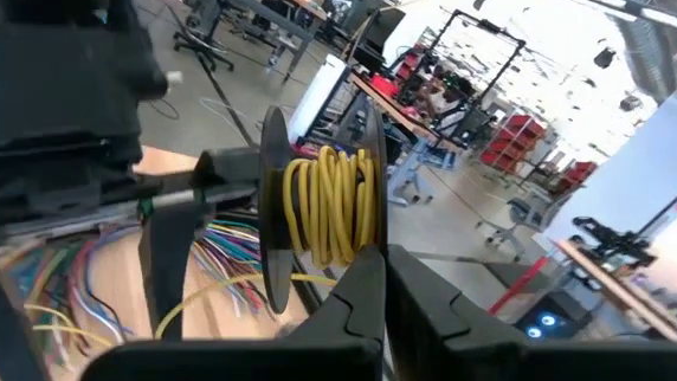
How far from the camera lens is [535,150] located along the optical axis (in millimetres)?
4588

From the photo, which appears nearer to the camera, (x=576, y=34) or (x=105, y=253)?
(x=105, y=253)

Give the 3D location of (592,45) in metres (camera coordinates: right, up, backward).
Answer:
(2.843, 1.621, -4.226)

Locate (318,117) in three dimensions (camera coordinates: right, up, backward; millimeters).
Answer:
(-126, 475, -2519)

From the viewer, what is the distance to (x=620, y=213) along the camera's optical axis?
3758mm

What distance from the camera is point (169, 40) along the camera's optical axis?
11.877 feet

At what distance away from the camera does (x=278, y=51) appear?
480.5cm

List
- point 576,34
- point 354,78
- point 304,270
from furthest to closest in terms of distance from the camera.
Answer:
1. point 576,34
2. point 354,78
3. point 304,270

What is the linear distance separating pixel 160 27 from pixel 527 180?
4.37 meters

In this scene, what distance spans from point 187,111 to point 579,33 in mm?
4241

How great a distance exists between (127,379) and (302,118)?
248.3 cm

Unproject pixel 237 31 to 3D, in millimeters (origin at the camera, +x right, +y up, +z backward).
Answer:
(-1249, 1968, -4770)

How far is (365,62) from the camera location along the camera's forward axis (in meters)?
3.79

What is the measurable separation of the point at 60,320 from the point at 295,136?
7.226 feet

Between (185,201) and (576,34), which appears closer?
(185,201)

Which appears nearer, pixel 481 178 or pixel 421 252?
pixel 421 252

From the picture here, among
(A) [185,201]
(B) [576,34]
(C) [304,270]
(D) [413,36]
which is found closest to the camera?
(A) [185,201]

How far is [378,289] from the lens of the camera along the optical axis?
74 millimetres

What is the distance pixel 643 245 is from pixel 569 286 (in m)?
0.65

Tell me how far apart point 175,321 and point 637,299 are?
9.549ft

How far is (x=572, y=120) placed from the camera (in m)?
4.41

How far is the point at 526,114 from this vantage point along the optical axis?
14.988 feet

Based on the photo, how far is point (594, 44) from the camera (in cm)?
421.3
